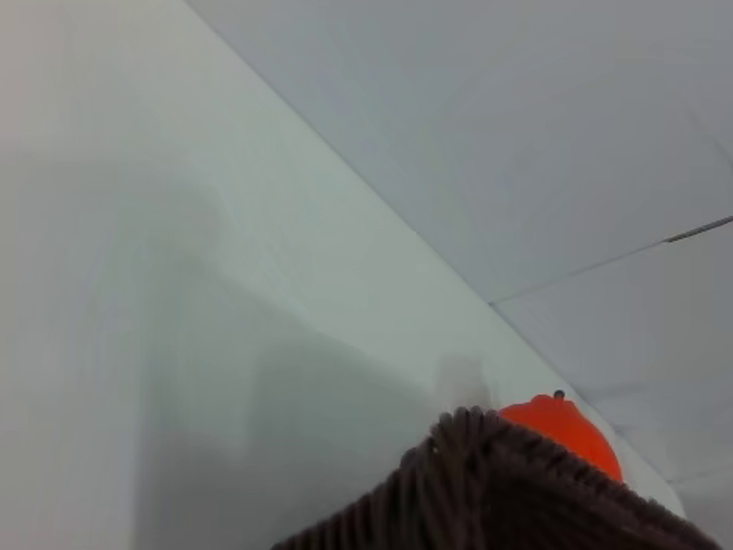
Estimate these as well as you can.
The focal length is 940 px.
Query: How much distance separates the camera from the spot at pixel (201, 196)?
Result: 0.351 metres
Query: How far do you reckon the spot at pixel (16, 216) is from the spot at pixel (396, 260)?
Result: 0.246 metres
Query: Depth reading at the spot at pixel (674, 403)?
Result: 0.658 metres
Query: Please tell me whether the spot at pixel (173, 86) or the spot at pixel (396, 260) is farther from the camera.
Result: the spot at pixel (396, 260)
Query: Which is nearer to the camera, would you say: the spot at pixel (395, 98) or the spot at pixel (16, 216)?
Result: the spot at pixel (16, 216)
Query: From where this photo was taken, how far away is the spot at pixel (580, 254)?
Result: 0.535 metres
